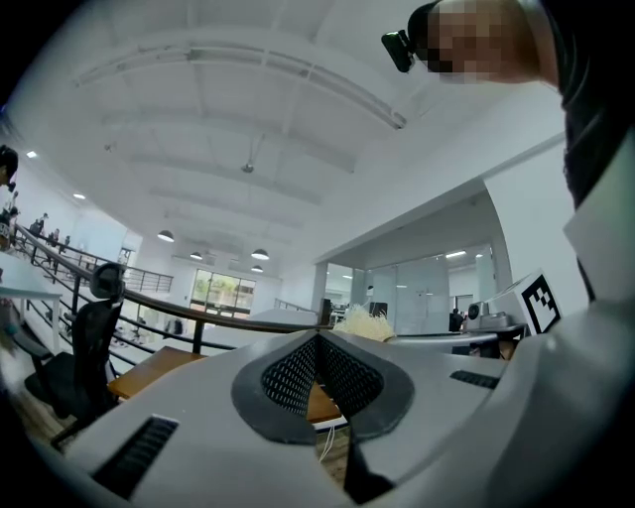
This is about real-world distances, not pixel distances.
Measured point to point, point (312, 138) and point (242, 153) are 1.5 m apart.
The estimated depth of point (337, 312) from the camera is 4.4 m.
The range from the camera to point (272, 137) is 2.1 m.
In this photo, of point (242, 153) and point (312, 138), the more distant one is point (242, 153).
The range from the camera to point (254, 299) is 6.8 m.
Between point (361, 349) and point (422, 296), the lens is nearest to point (361, 349).
The straight-line distance between point (361, 349) and point (254, 299) is 7.6 m.
